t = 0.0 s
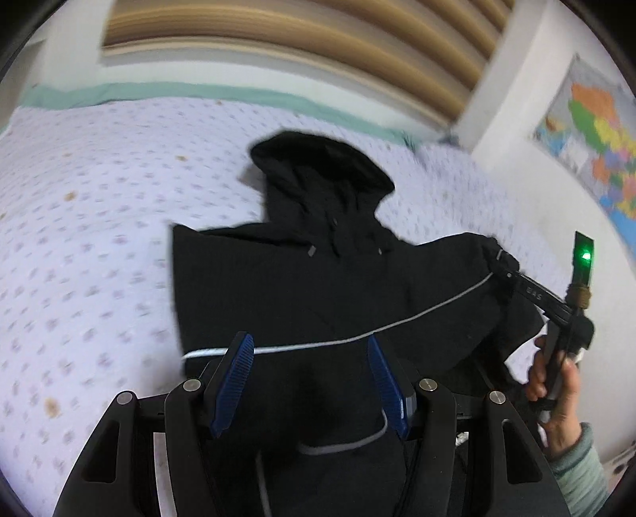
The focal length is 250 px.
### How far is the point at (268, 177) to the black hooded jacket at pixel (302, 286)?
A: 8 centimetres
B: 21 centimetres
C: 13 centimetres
B: 21 centimetres

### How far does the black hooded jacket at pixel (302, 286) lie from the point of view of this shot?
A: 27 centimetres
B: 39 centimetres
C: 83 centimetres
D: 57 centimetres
A: 27 centimetres

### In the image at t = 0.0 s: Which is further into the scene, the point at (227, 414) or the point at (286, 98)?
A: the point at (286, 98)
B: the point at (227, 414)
A: the point at (286, 98)

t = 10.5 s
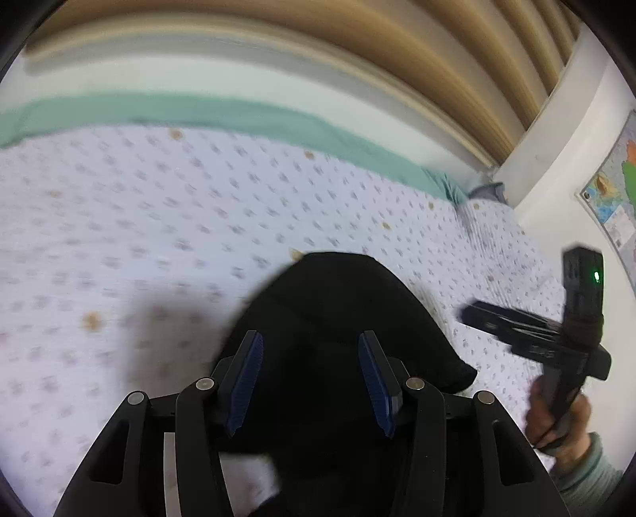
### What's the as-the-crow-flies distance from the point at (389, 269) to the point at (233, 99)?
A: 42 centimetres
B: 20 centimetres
A: 42 centimetres

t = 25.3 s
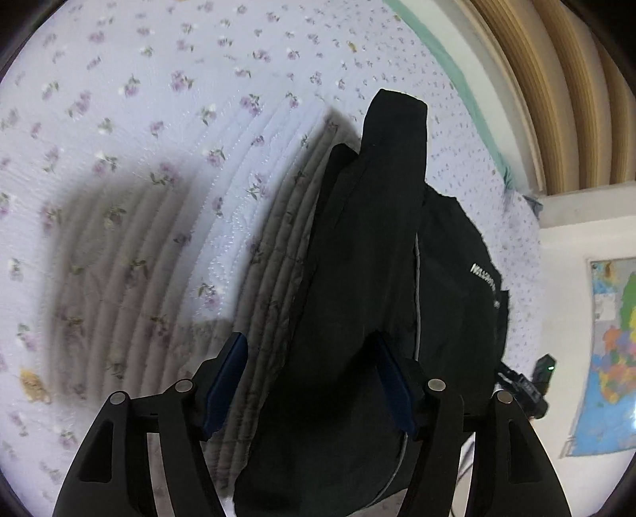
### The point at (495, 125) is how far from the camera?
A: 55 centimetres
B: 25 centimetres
A: 55 centimetres

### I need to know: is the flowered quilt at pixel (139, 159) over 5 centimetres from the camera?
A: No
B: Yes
B: Yes

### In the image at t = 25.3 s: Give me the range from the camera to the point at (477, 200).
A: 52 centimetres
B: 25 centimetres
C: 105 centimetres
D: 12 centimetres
A: 52 centimetres

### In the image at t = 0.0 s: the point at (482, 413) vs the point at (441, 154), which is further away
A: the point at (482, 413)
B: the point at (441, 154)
B: the point at (441, 154)

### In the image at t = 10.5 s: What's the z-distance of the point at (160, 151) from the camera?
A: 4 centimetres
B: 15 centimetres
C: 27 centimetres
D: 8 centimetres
C: 27 centimetres

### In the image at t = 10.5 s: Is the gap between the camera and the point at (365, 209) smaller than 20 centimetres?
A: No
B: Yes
A: No

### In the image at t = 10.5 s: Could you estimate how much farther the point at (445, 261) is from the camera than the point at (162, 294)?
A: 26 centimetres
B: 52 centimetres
A: 26 centimetres

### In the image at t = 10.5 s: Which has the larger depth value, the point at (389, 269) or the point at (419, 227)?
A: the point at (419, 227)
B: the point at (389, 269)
A: the point at (419, 227)

